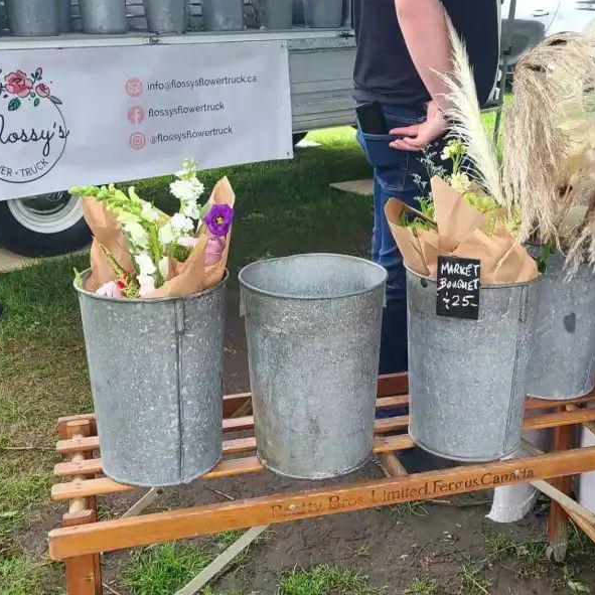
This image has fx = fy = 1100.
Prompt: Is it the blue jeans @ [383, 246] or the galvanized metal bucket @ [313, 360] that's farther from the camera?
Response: the blue jeans

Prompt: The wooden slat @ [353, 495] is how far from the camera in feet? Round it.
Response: ~7 ft

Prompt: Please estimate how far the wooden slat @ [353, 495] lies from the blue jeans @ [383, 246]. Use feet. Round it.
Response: ~4 ft

